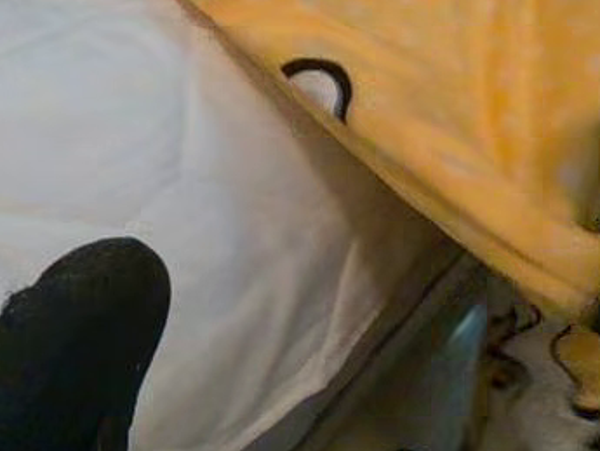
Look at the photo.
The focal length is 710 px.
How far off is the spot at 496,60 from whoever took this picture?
It's 33.0 centimetres away.
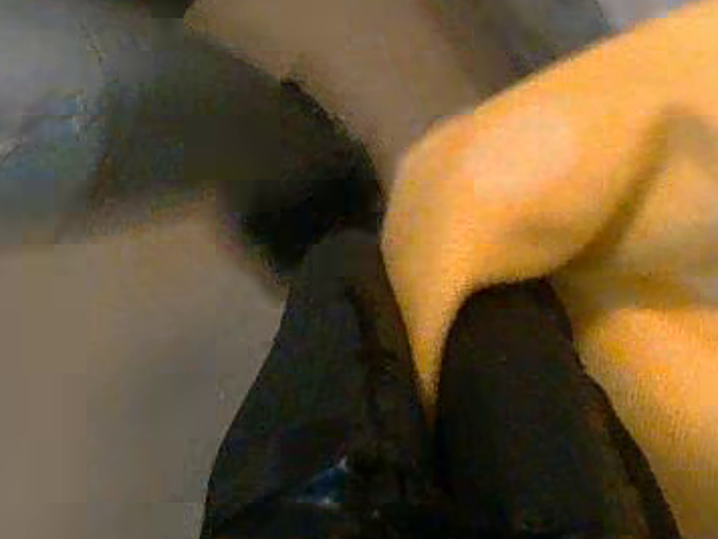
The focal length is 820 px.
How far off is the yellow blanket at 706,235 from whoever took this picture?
It's 7.5 centimetres away.
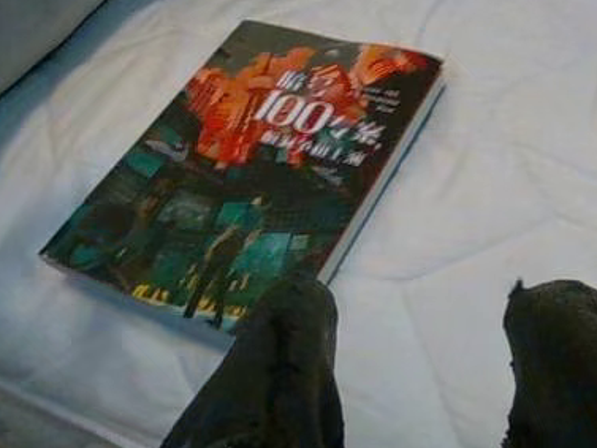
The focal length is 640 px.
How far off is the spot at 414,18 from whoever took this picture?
It's 43.1 centimetres away.
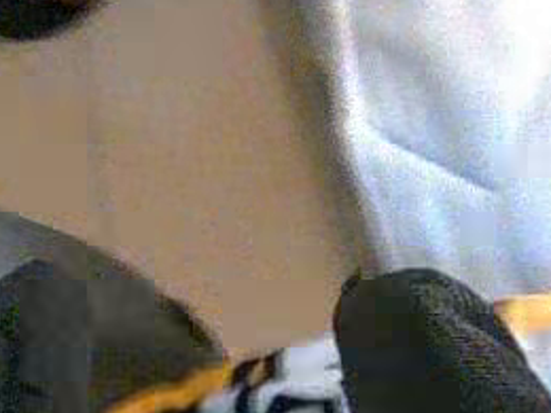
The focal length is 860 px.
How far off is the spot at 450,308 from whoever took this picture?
It's 8.7 centimetres away.
